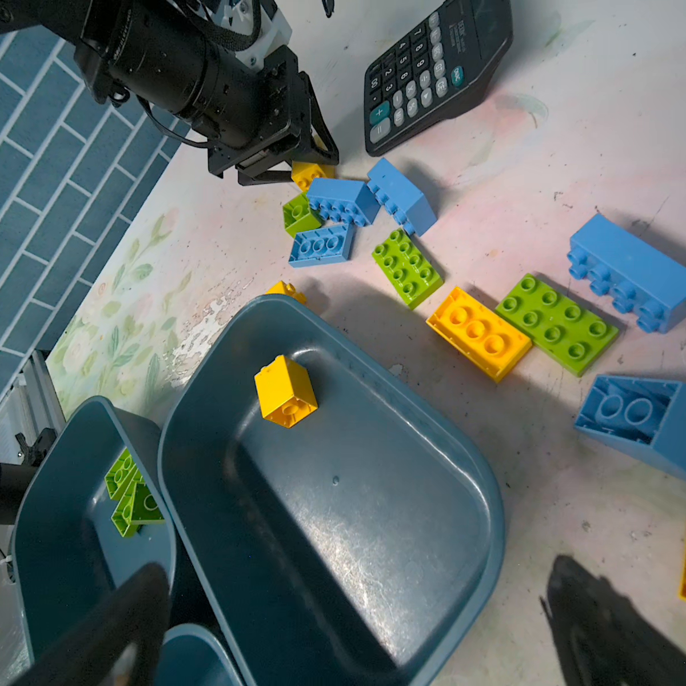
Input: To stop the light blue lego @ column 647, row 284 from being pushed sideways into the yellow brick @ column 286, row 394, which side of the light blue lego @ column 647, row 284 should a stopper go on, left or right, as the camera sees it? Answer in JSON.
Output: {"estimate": "left"}
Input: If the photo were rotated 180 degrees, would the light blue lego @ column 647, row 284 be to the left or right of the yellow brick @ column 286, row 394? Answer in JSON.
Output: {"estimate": "left"}
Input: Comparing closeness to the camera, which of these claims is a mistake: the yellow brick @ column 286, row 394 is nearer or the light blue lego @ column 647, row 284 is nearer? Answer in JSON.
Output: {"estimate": "the yellow brick is nearer"}
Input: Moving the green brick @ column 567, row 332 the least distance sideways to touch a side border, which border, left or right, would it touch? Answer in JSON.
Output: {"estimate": "right"}
